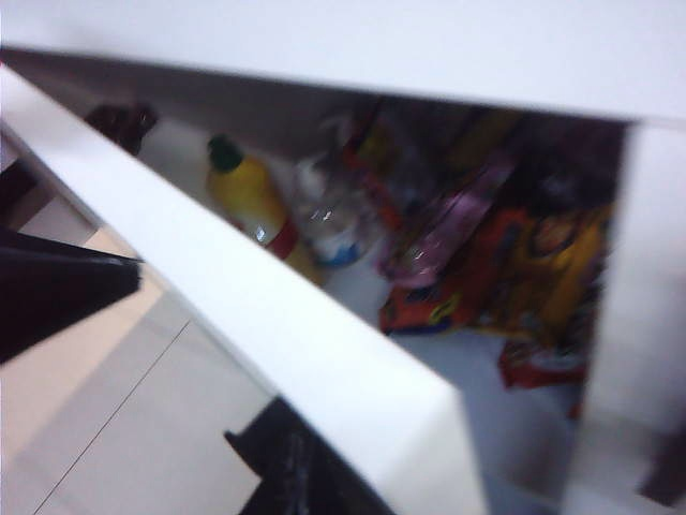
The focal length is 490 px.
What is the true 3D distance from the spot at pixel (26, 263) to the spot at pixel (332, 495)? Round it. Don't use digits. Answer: Fourteen centimetres
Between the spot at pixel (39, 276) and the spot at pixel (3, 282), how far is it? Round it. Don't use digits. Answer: One centimetre
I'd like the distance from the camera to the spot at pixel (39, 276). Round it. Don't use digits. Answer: Seventeen centimetres
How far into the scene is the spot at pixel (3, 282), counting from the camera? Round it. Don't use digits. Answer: Sixteen centimetres
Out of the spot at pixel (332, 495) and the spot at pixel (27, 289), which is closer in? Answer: The spot at pixel (332, 495)
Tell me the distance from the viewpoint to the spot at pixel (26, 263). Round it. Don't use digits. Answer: Seventeen centimetres
